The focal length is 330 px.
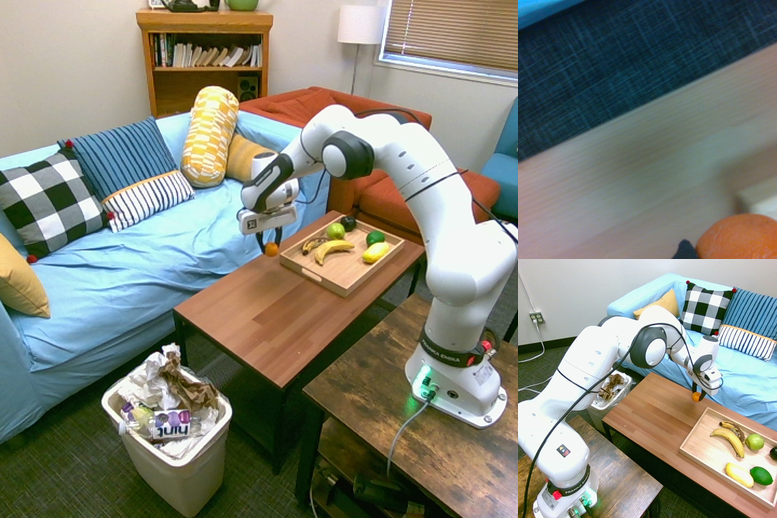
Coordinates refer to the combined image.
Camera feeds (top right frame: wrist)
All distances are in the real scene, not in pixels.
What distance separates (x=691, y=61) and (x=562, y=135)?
26.9 cm

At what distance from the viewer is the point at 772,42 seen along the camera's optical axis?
0.60 m

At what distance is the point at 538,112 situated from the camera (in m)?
0.59

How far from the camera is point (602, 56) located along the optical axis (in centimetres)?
59.0

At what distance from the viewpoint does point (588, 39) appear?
0.59 metres

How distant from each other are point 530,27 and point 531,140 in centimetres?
19.7

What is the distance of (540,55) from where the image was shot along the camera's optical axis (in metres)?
0.58

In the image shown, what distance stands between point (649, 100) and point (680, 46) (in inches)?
4.46

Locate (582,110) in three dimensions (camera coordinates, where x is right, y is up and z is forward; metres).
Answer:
(-0.116, 0.033, 0.589)

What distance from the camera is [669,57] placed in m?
0.60

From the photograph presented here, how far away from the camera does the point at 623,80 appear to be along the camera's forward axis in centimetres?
59.2

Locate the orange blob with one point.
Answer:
(755, 237)

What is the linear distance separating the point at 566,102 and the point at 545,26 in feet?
0.45

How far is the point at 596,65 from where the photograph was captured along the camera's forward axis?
23.22 inches

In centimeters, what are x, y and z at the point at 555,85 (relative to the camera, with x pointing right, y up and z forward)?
(-16.1, 7.8, 58.7)
